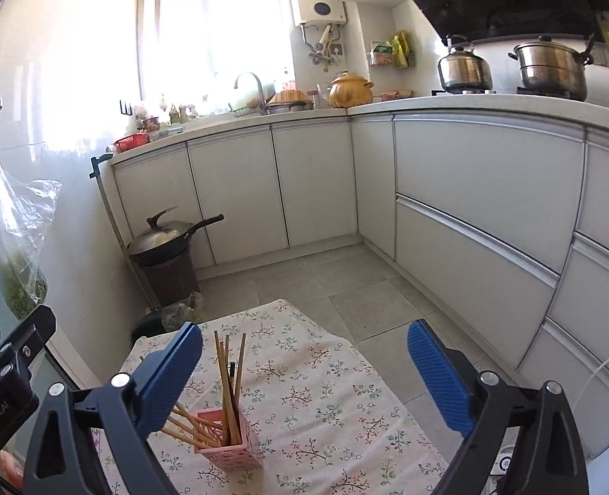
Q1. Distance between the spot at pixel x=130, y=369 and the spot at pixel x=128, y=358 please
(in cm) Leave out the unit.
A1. 6.8

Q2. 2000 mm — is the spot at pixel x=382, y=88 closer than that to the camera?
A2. Yep

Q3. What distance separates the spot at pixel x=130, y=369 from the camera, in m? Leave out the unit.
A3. 0.492

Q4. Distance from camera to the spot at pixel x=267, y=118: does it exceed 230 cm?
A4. Nope

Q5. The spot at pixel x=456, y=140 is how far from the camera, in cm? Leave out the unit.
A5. 60.8

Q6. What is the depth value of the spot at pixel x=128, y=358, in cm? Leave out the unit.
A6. 54.4

